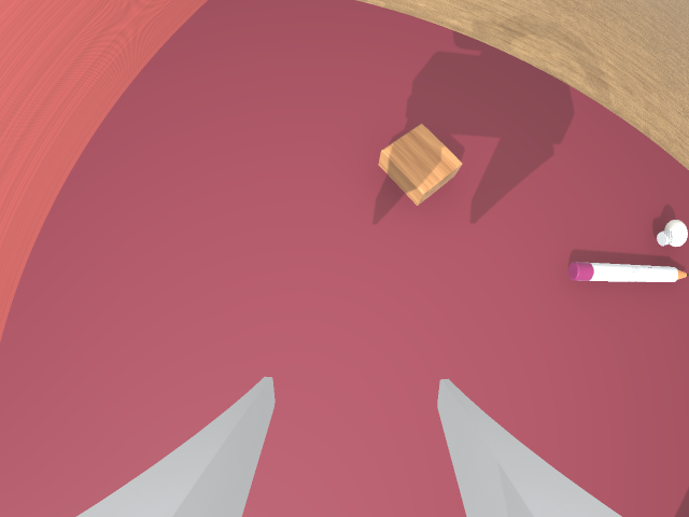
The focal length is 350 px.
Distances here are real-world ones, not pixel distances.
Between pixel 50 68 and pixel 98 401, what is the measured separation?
27.4cm

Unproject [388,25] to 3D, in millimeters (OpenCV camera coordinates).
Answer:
(37, -205, 257)

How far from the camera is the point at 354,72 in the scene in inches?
9.50

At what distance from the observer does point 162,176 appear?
0.720 ft

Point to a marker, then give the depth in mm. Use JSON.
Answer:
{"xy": [623, 273], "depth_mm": 191}

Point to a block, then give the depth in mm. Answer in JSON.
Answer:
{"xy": [419, 164], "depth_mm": 199}

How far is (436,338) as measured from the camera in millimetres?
194

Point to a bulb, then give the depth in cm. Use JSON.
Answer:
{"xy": [673, 234], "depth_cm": 19.4}

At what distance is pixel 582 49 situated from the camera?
47.20 inches

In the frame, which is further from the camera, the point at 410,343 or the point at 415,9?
the point at 415,9

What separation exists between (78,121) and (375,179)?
0.970ft

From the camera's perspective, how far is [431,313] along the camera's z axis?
19.8 cm

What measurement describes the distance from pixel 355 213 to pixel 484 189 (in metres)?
0.090

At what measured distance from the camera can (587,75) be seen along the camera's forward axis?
114.8cm

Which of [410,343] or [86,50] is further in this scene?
[86,50]

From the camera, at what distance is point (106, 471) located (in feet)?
0.552

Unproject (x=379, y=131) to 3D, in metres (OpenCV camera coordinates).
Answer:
(0.024, -0.087, 0.228)

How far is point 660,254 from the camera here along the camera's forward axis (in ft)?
0.682

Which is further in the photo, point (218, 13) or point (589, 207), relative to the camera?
point (218, 13)
